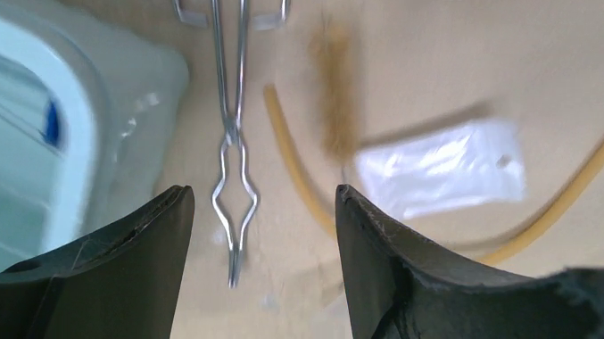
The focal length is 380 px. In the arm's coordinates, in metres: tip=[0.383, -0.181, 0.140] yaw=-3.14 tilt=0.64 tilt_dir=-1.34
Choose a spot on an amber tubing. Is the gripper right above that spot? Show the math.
Amber tubing: at (292, 165)
Spot straight below the gripper: (299, 129)
Error right in the image ≈ -0.005 m
Error up in the image ≈ -0.026 m
Image right, in the arm's axes = (cos(yaw), sin(yaw)) = (cos(-3.14), sin(-3.14)) = (-1.000, -0.002)
Image up, in the arm's axes = (-sin(yaw), cos(yaw)) = (0.002, -1.000)
Move = error right × image right + error up × image up = -0.005 × (-1.000, -0.002) + (-0.026) × (0.002, -1.000) = (0.005, 0.026) m
New position = tip + move = (0.383, -0.181) + (0.005, 0.026) = (0.388, -0.155) m
Distance to move = √(0.005² + 0.026²) = 0.026 m
Lined up (within 0.02 m)? 0.026 ≥ 0.02, so no
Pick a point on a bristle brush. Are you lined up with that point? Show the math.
Bristle brush: at (335, 98)
Spot straight below the gripper: (299, 129)
Error right in the image ≈ 0.023 m
Error up in the image ≈ 0.022 m
Image right, in the arm's axes = (cos(yaw), sin(yaw)) = (cos(-3.14), sin(-3.14)) = (-1.000, -0.002)
Image up, in the arm's axes = (-sin(yaw), cos(yaw)) = (0.002, -1.000)
Move = error right × image right + error up × image up = 0.023 × (-1.000, -0.002) + 0.022 × (0.002, -1.000) = (-0.023, -0.022) m
New position = tip + move = (0.383, -0.181) + (-0.023, -0.022) = (0.360, -0.203) m
Distance to move = √((-0.023)² + (-0.022)²) = 0.032 m
Lined up (within 0.02 m)? 0.032 ≥ 0.02, so no
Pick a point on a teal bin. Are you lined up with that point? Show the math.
Teal bin: at (82, 120)
Spot straight below the gripper: (299, 129)
Error right in the image ≈ -0.051 m
Error up in the image ≈ 0.033 m
Image right, in the arm's axes = (cos(yaw), sin(yaw)) = (cos(-3.14), sin(-3.14)) = (-1.000, -0.002)
Image up, in the arm's axes = (-sin(yaw), cos(yaw)) = (0.002, -1.000)
Move = error right × image right + error up × image up = -0.051 × (-1.000, -0.002) + 0.033 × (0.002, -1.000) = (0.051, -0.033) m
New position = tip + move = (0.383, -0.181) + (0.051, -0.033) = (0.434, -0.214) m
Distance to move = √(0.051² + (-0.033)²) = 0.061 m
Lined up (within 0.02 m)? 0.061 ≥ 0.02, so no
